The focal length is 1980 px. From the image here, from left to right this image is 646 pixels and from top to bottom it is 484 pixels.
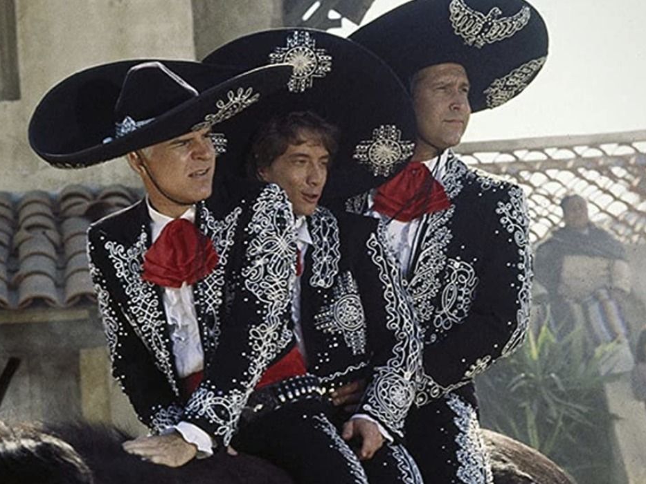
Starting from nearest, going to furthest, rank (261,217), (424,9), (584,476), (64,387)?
1. (261,217)
2. (424,9)
3. (64,387)
4. (584,476)

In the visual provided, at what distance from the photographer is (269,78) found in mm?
4904

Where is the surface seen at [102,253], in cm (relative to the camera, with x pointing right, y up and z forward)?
(-56, -3, 504)

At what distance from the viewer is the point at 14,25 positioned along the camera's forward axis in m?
13.4

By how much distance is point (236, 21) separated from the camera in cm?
1401

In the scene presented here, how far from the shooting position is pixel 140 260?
499cm

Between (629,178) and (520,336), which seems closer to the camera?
(520,336)

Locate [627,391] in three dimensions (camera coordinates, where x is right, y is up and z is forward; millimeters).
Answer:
(2294, -1129, 14921)

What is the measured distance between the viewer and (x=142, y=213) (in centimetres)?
505

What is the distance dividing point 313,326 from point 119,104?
78 centimetres

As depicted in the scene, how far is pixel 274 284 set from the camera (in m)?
4.88

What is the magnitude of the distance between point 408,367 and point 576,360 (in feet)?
32.2

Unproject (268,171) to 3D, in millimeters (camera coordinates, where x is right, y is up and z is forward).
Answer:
(-146, 190, 5314)

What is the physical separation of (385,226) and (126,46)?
7.64 m

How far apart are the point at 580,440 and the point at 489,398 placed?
75cm

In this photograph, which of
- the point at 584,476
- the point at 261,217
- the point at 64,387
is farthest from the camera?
the point at 584,476

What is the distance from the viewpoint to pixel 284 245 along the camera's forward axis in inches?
195

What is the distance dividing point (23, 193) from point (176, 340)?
26.4 feet

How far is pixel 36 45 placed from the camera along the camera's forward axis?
43.1 feet

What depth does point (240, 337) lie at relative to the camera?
4.78 m

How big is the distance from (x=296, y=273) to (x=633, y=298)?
11287 mm

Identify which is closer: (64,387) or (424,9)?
(424,9)

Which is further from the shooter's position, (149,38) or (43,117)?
(149,38)
